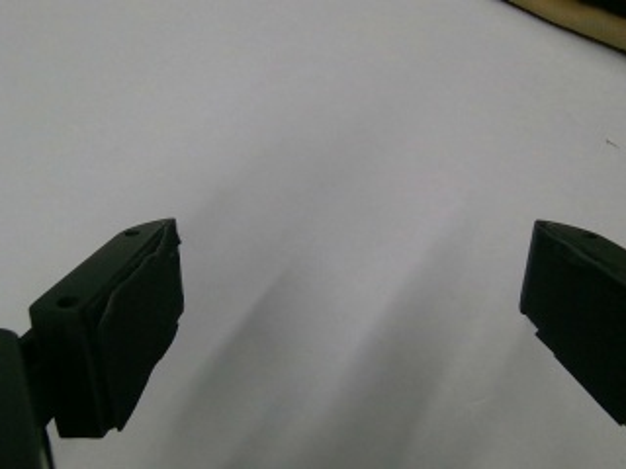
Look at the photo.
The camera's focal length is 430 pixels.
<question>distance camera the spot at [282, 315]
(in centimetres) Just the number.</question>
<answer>12.8</answer>
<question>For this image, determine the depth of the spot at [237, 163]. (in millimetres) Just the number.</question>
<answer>151</answer>
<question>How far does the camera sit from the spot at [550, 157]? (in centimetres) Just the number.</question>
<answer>16.1</answer>
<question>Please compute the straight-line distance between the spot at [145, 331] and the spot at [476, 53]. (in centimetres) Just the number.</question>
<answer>17.6</answer>
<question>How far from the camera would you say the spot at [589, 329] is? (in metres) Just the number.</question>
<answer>0.077</answer>
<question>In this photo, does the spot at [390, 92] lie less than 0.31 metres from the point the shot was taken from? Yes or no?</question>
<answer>Yes</answer>
